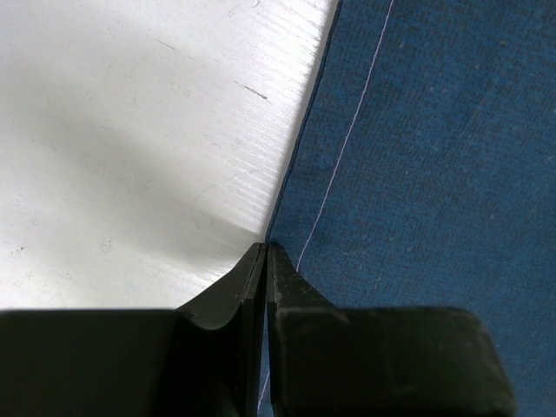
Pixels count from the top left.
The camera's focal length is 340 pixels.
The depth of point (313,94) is 127 mm.
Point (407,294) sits 164 mm from the camera.
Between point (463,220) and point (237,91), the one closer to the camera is point (237,91).
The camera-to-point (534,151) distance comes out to 143 mm.
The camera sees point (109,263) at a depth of 143 mm.
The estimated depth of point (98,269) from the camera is 143 mm.
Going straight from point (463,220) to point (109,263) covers 156 mm.
